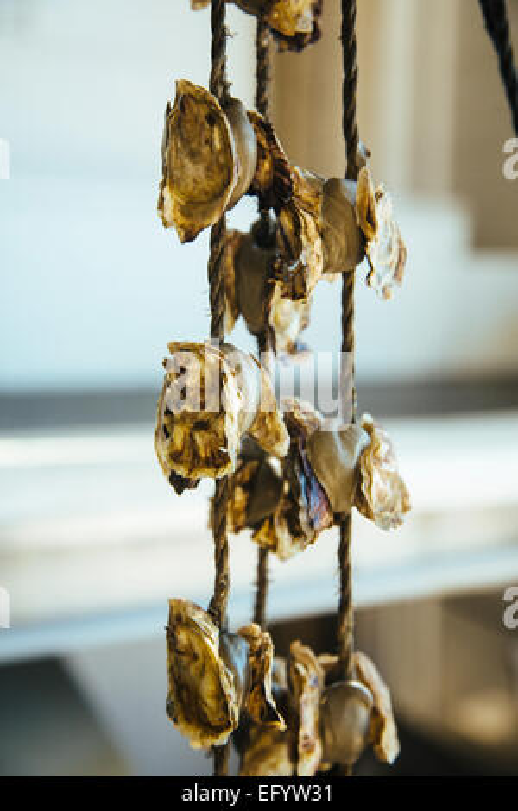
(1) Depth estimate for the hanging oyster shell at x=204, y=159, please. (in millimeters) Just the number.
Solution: 710
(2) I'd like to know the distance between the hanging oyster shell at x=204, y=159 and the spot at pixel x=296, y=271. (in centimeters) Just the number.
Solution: 9
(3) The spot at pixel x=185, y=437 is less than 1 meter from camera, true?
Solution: Yes.
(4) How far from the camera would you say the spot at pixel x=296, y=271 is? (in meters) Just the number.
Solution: 0.76
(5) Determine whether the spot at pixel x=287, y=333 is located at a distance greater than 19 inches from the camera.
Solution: Yes.
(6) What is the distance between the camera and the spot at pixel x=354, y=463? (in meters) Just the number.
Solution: 0.79
